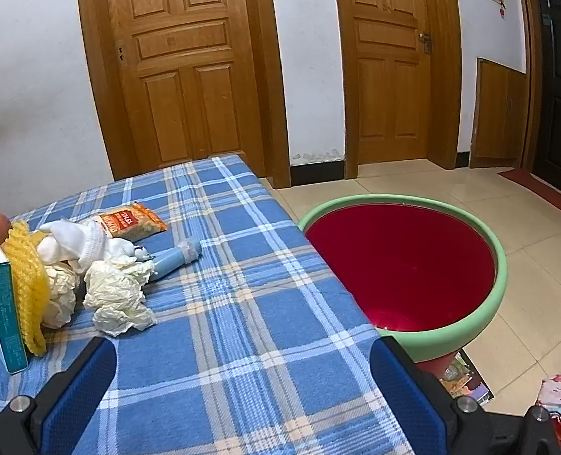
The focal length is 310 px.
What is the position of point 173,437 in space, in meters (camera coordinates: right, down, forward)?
(-0.054, 0.112, 0.129)

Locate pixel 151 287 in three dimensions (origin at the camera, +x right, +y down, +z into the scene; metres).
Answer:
(-0.107, 0.050, 0.237)

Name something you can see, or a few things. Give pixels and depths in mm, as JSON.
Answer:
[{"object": "red basin", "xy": [406, 274], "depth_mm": 445}, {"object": "snack packet", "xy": [130, 224], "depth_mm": 289}]

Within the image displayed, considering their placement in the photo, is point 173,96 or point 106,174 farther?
point 173,96

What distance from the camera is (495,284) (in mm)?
236

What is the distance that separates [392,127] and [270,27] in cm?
113.3

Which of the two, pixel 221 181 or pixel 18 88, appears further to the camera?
pixel 18 88

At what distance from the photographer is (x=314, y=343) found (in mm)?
186

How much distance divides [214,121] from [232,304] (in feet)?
5.549

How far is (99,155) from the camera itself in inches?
55.51

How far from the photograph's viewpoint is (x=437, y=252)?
0.392m

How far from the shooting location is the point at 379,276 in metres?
0.465

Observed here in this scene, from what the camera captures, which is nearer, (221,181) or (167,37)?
(221,181)

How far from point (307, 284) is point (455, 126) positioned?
2245 millimetres

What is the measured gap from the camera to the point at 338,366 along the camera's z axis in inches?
6.61

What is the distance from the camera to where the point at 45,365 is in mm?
160

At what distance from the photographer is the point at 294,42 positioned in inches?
55.47

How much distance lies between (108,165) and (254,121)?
88.0cm
